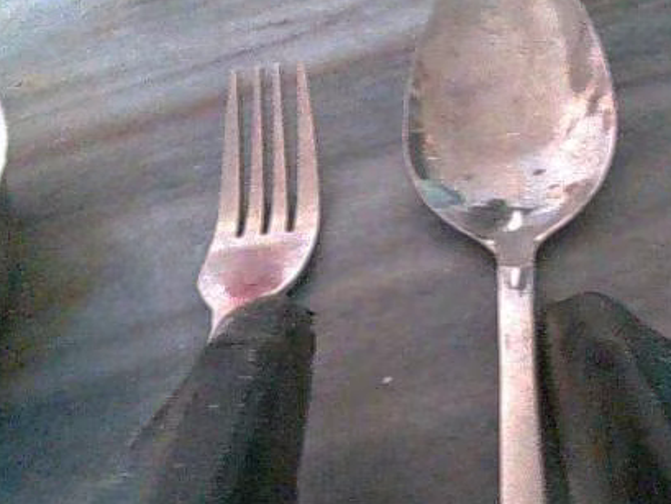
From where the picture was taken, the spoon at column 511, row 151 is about 0.124 m away.
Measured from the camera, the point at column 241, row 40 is 0.194 m away.
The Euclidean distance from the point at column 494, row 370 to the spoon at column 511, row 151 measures 0.046 m.
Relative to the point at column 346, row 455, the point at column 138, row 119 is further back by 0.084 m.
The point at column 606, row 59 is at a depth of 0.134 m.
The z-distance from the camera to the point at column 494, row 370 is 0.099 m.
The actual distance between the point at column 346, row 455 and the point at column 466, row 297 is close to 0.033 m.
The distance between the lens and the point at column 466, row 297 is 0.111 m.
